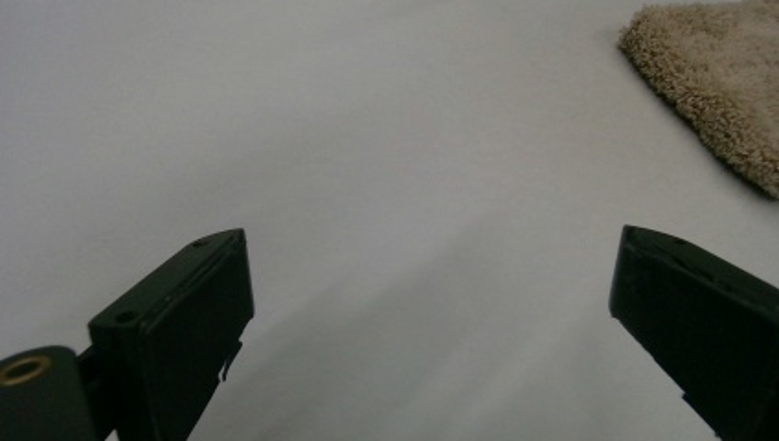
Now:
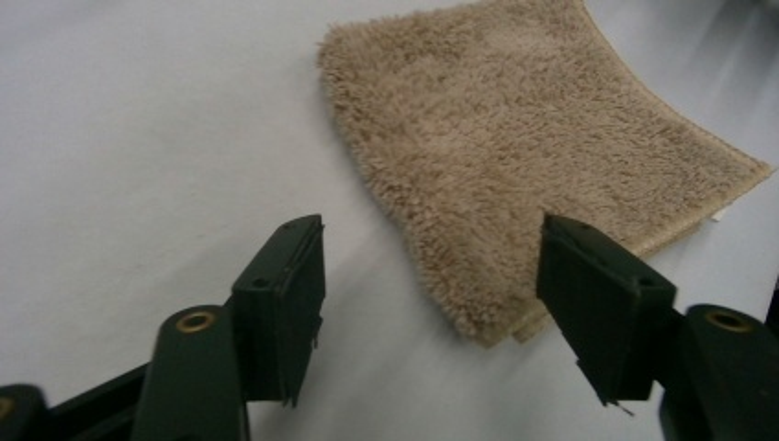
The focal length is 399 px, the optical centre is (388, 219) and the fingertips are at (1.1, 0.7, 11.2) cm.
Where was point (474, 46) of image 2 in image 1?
[733, 30]
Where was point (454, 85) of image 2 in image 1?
[727, 49]
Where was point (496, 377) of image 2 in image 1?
out of view
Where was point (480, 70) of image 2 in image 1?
[742, 43]
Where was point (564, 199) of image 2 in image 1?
out of view
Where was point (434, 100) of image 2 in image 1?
[718, 55]
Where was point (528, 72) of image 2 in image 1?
[776, 49]
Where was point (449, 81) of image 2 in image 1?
[722, 47]
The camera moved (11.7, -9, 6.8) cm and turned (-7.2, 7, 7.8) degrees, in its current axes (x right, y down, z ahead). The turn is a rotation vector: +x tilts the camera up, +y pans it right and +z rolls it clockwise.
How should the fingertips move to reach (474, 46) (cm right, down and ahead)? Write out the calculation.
Same point in image 1: (733, 30)
Lens distortion: small
Without the rotation = (733, 30) rotated by (7.2, -7, -7.8) degrees = (646, -57)
Parallax in x = 646 − 474 = 172 px
Pixels from centre = 646 − 388 = 258 px
Depth = (focal length × move right − pixels from centre × move ahead) ÷ parallax = (399 × 11.7 − 258 × 6.8) ÷ 172 = (4668.3 − 1754.4) ÷ 172 = 2913.9 ÷ 172 = 16.9 cm
Right of the camera = (x − centre x) × depth ÷ focal length = (474 − 388) × 16.9 ÷ 399 = 3.6 cm
Down from the camera = (y − centre y) × depth ÷ focal length = (46 − 219) × 16.9 ÷ 399 = -7.3 cm
Offset = (right, down, depth) − fingertips = (3.6, -7.3, 16.9) − (1.1, 0.7, 11.2) = (2.5, -8.0, 5.7) cm
If I closed now, would that point be between the fingertips? no
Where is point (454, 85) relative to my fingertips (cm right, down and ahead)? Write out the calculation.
Same point in image 1: (727, 49)
Lens distortion: small
Without the rotation = (727, 49) rotated by (7.2, -7, -7.8) degrees = (642, -37)
Parallax in x = 642 − 454 = 188 px
Pixels from centre = 642 − 388 = 254 px
Depth = (focal length × move right − pixels from centre × move ahead) ÷ parallax = (399 × 11.7 − 254 × 6.8) ÷ 188 = (4668.3 − 1727.2) ÷ 188 = 2941.1 ÷ 188 = 15.6 cm
Right of the camera = (x − centre x) × depth ÷ focal length = (454 − 388) × 15.6 ÷ 399 = 2.6 cm
Down from the camera = (y − centre y) × depth ÷ focal length = (85 − 219) × 15.6 ÷ 399 = -5.2 cm
Offset = (right, down, depth) − fingertips = (2.6, -5.2, 15.6) − (1.1, 0.7, 11.2) = (1.5, -5.9, 4.4) cm
If I closed now, would that point be between the fingertips? no
